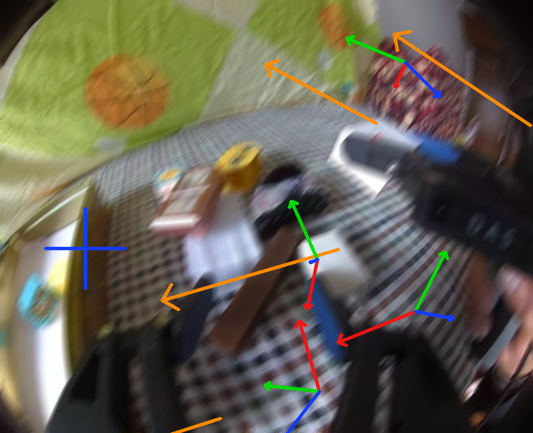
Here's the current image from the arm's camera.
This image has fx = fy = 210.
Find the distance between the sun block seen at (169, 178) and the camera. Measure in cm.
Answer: 19.4 centimetres
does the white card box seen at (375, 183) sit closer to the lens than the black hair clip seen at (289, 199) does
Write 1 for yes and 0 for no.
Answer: 1
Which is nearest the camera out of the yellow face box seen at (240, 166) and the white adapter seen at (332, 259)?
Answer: the white adapter
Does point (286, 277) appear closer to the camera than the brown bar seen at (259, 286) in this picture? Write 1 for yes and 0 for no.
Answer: 0
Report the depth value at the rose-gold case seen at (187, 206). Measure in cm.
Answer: 14.0 centimetres
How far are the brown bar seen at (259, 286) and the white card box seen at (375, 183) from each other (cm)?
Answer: 9.2 centimetres
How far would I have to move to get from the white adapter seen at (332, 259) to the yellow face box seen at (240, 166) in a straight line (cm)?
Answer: 12.9 centimetres
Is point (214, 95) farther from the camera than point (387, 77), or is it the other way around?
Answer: point (387, 77)
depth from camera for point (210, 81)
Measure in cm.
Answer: 31.5 centimetres
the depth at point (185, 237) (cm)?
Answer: 14.7 centimetres
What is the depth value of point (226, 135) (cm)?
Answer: 33.3 centimetres
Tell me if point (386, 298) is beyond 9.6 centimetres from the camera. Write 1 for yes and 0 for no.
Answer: 1
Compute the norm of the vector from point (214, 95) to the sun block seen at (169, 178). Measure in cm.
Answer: 26.1 centimetres
